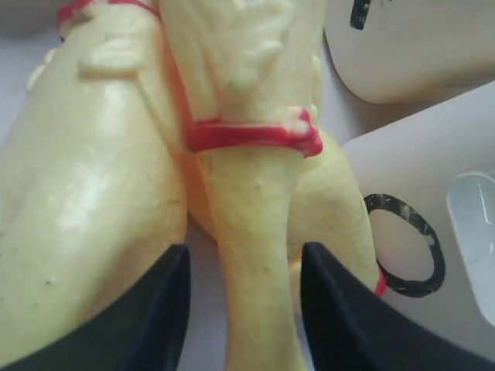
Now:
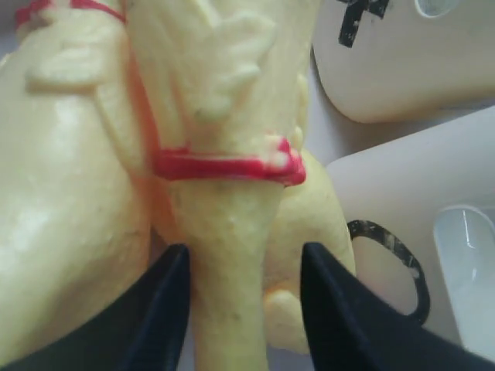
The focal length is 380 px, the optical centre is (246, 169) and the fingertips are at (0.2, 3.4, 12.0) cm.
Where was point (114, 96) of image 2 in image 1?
[153, 80]
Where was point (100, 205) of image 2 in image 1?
[148, 174]
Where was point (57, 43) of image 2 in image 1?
[101, 35]
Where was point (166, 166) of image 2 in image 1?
[201, 137]
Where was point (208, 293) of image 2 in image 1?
[240, 251]
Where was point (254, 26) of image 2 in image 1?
[275, 7]
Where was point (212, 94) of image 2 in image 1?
[241, 67]
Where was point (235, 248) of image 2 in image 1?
[263, 208]
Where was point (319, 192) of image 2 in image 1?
[335, 166]
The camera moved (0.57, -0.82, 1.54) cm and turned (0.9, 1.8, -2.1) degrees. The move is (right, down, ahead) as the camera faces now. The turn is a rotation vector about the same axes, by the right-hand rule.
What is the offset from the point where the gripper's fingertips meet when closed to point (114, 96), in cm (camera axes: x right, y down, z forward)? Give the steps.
Match in image 1: (153, 80)
Lens distortion: small
With the camera's turn undone = (153, 80) rotated by (-0.9, -1.8, 2.1) degrees = (144, 82)
Disparity in x = 144 - 114 = 30 px
Pixels from centre = 144 - 246 = -102 px
Depth = (focal length * move right - pixels from centre * move ahead) / disparity = (380 * 0.57 - (-102) * 1.54) / 30 = (216.6 - (-157.08)) / 30 = 373.68 / 30 = 12.5 cm
Right of the camera = (x - centre x) * depth / focal length = (114 - 246) * 12.5 / 380 = -4.3 cm
Down from the camera = (y - centre y) * depth / focal length = (96 - 169) * 12.5 / 380 = -2.4 cm
From the fingertips = (right, down, depth) - fingertips = (-4.3, -2.4, 12.5) - (0.2, 3.4, 12.0) = (-4.5, -5.8, 0.5) cm
Between the fingers? no
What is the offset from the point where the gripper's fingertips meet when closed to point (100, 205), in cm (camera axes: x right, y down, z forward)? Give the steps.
Match in image 1: (148, 174)
Lens distortion: small
With the camera's turn undone = (148, 174) rotated by (-0.9, -1.8, 2.1) degrees = (135, 176)
Disparity in x = 135 - 100 = 35 px
Pixels from centre = 135 - 246 = -111 px
Depth = (focal length * move right - pixels from centre * move ahead) / disparity = (380 * 0.57 - (-111) * 1.54) / 35 = (216.6 - (-170.94)) / 35 = 387.54 / 35 = 11.1 cm
Right of the camera = (x - centre x) * depth / focal length = (100 - 246) * 11.1 / 380 = -4.3 cm
Down from the camera = (y - centre y) * depth / focal length = (205 - 169) * 11.1 / 380 = 1.1 cm
From the fingertips = (right, down, depth) - fingertips = (-4.3, 1.1, 11.1) - (0.2, 3.4, 12.0) = (-4.5, -2.3, -0.9) cm
Between the fingers? no
